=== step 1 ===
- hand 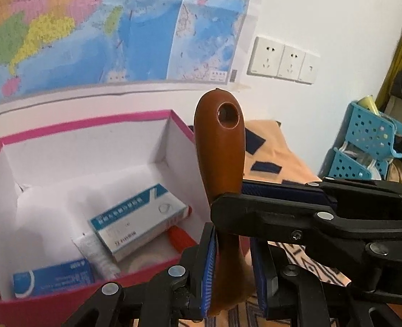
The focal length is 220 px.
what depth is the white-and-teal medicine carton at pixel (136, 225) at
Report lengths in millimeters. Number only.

257

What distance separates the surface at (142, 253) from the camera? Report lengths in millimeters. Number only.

252

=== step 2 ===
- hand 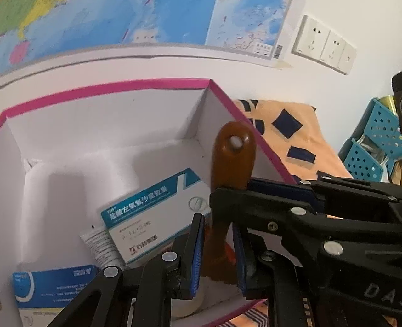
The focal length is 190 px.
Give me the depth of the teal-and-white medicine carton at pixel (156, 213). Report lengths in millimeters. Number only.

185

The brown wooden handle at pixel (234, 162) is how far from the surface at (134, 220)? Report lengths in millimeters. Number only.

127

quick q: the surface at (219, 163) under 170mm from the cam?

Yes.

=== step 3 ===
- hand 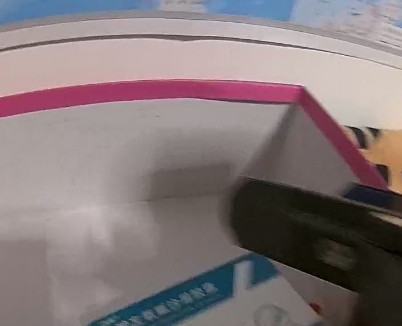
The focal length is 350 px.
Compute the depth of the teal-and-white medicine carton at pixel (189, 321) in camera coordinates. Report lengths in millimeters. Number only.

174

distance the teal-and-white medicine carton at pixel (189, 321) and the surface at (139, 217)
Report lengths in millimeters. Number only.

112

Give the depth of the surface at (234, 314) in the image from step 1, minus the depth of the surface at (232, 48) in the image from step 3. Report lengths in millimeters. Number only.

-62

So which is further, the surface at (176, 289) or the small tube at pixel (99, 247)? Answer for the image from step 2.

small tube at pixel (99, 247)

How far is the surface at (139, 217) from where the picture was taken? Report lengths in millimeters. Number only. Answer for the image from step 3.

269

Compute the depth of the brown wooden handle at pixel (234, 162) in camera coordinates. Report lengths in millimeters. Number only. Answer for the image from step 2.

97

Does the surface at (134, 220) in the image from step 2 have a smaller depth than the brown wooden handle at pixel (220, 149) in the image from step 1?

No.

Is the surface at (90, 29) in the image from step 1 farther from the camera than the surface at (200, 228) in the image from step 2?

Yes.

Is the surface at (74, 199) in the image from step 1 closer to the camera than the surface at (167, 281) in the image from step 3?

No.

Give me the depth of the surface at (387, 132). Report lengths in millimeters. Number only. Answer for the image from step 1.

605

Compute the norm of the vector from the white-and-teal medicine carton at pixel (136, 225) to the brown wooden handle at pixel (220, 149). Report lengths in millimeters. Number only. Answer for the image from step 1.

205

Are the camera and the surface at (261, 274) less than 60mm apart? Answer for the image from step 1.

No.

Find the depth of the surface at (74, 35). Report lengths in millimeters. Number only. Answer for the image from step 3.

237

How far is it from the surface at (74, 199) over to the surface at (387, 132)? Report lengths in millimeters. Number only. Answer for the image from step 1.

957

